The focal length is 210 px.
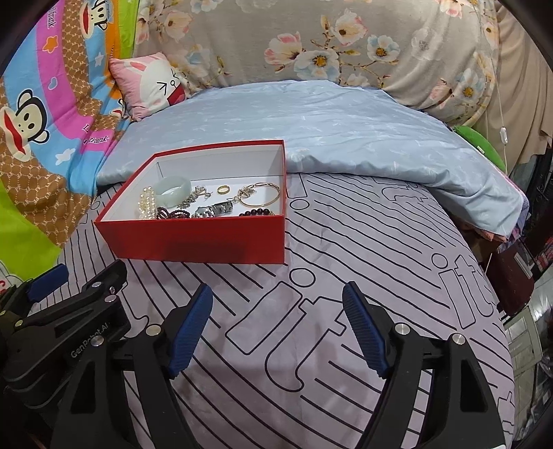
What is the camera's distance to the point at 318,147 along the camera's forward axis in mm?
349

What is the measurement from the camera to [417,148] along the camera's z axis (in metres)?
0.400

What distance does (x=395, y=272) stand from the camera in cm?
20.5

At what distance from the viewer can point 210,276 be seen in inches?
8.40

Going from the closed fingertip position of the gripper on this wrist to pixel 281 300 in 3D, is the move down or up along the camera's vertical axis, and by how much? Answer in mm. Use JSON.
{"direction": "down", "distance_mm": 27}

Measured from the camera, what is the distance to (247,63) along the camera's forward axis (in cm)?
79.0

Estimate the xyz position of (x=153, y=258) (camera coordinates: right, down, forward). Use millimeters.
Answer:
(-149, 31, 225)

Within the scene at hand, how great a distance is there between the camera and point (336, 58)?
0.741 m

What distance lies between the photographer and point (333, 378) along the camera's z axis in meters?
0.139

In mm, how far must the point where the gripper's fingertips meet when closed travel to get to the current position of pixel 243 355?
79

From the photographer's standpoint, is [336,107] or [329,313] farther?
[336,107]

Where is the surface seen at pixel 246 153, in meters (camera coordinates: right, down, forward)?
(-0.049, -0.125, 0.321)

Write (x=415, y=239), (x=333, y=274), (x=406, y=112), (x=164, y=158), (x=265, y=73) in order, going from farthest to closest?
1. (x=265, y=73)
2. (x=406, y=112)
3. (x=164, y=158)
4. (x=415, y=239)
5. (x=333, y=274)

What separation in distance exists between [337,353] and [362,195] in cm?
23.1

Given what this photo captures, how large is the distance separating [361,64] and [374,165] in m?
0.844

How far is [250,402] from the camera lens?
0.128 m

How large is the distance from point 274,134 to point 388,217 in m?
0.276

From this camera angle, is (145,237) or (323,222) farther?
(323,222)

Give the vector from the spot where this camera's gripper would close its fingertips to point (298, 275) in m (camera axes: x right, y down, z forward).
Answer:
(0.020, 0.007, 0.083)

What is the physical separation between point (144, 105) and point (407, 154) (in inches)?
37.20

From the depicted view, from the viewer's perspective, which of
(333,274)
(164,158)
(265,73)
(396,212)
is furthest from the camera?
(265,73)

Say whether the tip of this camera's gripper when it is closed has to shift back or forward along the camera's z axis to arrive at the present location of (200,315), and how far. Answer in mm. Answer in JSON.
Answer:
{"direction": "back", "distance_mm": 38}

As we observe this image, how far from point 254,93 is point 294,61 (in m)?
0.280

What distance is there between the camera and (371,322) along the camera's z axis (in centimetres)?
7.4

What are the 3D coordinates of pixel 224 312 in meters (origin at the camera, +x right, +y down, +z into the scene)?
(-0.050, 0.075, 0.185)

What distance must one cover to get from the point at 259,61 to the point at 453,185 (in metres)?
0.971

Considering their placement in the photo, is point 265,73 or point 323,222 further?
point 265,73
